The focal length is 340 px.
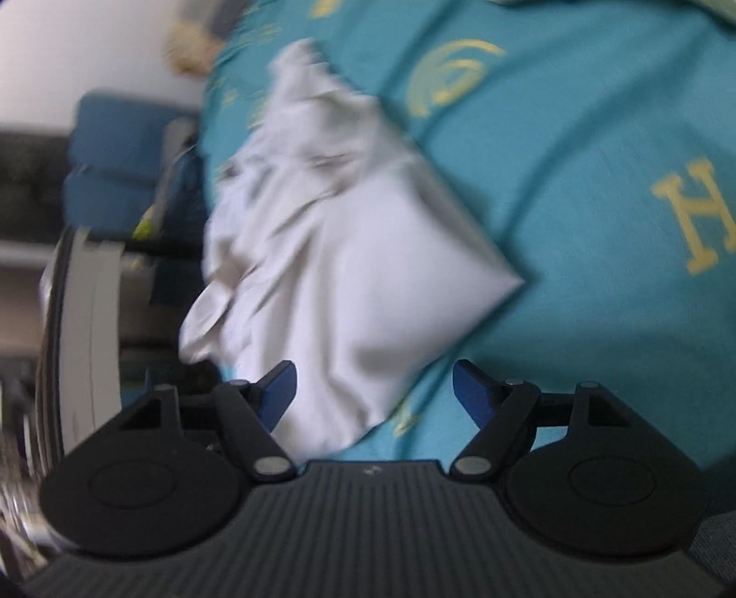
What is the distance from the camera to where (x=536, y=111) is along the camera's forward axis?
0.148m

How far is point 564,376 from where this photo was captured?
13.9cm

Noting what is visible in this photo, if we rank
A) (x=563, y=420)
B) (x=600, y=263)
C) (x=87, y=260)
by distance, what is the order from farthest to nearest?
1. (x=87, y=260)
2. (x=600, y=263)
3. (x=563, y=420)

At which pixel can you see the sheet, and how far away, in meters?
(600, 138), 0.123 meters

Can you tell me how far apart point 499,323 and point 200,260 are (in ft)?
3.317

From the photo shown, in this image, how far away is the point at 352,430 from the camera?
0.211 meters

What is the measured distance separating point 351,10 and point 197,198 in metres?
0.970

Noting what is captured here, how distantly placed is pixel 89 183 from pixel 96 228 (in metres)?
0.289

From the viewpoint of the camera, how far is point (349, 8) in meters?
0.292

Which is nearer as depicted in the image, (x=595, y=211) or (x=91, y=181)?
(x=595, y=211)

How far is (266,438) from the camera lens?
68 mm

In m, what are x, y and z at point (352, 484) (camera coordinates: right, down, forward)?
(-0.003, 0.032, 0.054)

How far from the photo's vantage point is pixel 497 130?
166 millimetres

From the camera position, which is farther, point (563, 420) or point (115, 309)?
point (115, 309)

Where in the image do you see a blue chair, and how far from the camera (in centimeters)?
(123, 151), 109.8 centimeters

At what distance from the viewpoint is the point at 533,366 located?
0.151 m

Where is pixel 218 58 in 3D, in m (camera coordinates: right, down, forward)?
(-0.409, -0.642, 0.695)

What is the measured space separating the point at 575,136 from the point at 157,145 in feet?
5.064

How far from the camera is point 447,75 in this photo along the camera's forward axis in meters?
0.193
